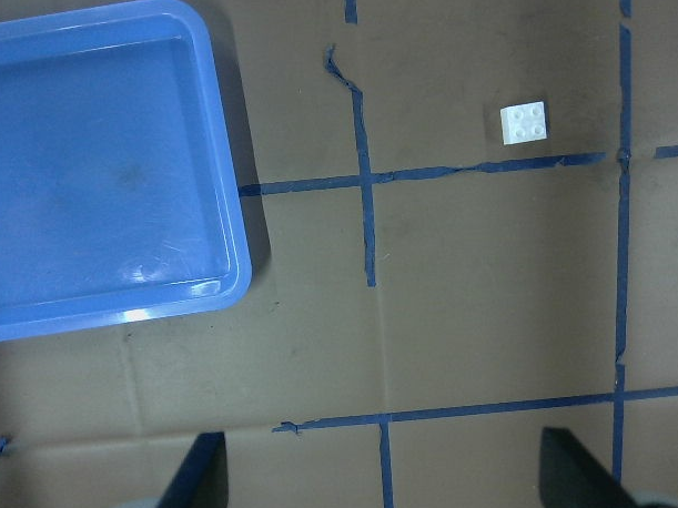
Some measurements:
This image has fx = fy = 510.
Of the spot at [406, 457] and the spot at [215, 463], the one farther from the camera is the spot at [406, 457].
The vector from the spot at [161, 438] to the spot at [402, 245] has a length of 31.3 cm.
Relative to the camera, the spot at [402, 245] sits at a depth of 48.4 cm.
From the lens, the spot at [456, 338] is about 50.3 cm away.
